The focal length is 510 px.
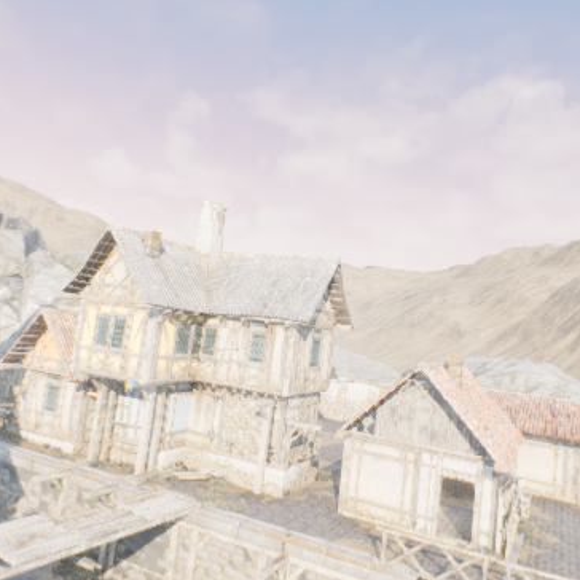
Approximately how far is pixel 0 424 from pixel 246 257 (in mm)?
15647

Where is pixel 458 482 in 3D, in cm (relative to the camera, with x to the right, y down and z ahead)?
(770, 872, 2283)

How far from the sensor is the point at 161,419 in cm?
2202

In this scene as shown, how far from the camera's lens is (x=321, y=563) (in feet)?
51.9

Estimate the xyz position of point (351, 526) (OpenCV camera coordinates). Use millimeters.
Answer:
(2257, 8432, 18267)

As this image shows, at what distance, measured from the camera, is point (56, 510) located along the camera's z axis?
21.6m

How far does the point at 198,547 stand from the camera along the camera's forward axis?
711 inches

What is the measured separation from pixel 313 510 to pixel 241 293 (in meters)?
9.32

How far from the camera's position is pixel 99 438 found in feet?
74.7

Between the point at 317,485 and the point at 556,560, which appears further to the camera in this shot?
the point at 317,485

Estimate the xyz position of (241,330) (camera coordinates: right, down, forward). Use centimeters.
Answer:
(-199, 174, 2210)

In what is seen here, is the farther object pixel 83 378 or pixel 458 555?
pixel 83 378

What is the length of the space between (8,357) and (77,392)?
159 inches

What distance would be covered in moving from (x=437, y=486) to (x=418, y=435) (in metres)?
1.81

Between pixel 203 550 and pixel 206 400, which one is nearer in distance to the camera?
pixel 203 550

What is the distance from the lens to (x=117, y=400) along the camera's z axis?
23679 mm

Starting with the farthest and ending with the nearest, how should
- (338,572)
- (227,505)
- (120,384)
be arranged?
(120,384) > (227,505) > (338,572)

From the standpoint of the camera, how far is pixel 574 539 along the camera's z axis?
61.9 feet

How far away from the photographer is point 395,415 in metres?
18.8

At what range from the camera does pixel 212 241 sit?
2492 centimetres

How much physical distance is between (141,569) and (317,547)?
7.31 metres

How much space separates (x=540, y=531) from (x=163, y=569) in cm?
1426

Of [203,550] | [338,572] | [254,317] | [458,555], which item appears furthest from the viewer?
[254,317]
